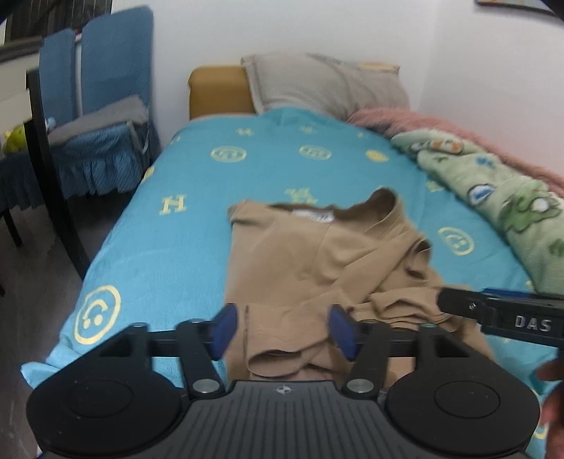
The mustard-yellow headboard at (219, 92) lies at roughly 83.2 cm from the camera.
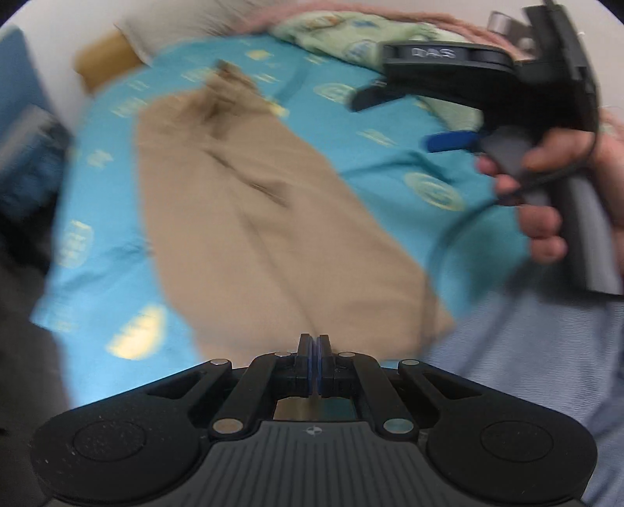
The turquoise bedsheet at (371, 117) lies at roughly 48.4 cm from the camera.
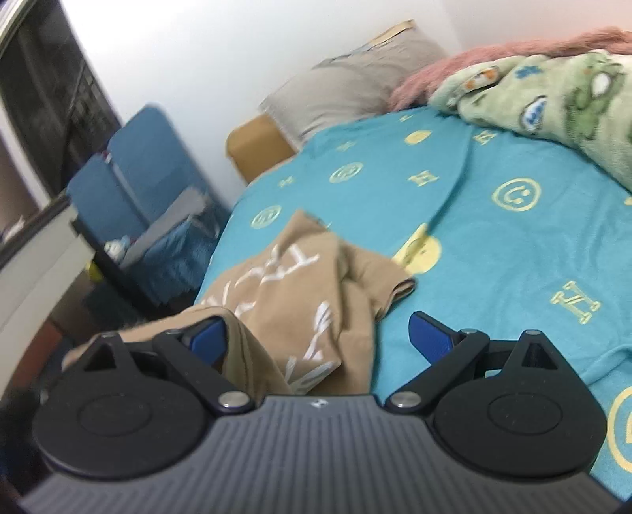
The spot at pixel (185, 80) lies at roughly 100.4 cm from the camera.
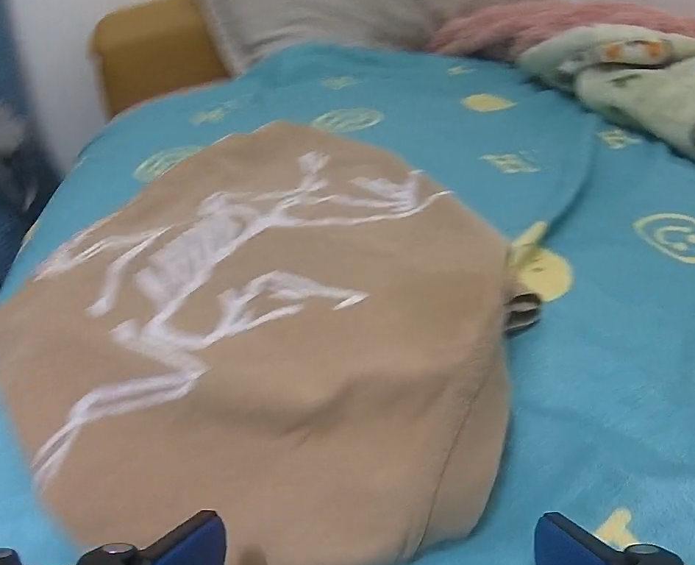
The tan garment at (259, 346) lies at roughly 21.2 cm from the camera.
